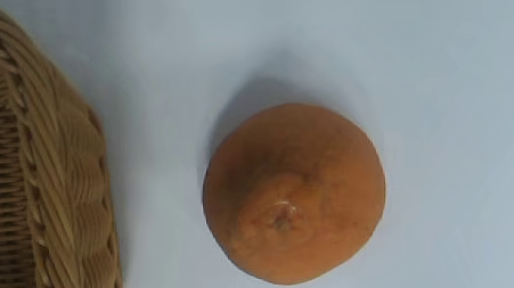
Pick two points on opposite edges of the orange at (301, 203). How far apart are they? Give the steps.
Real size ≈ 8.0 cm
Opposite edges: (250, 118), (338, 265)
Size in the image = √((338 − 250)² + (265 − 118)²) = 171 px
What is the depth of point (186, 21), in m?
0.296
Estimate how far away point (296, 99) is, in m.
0.290
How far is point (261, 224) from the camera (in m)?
0.229
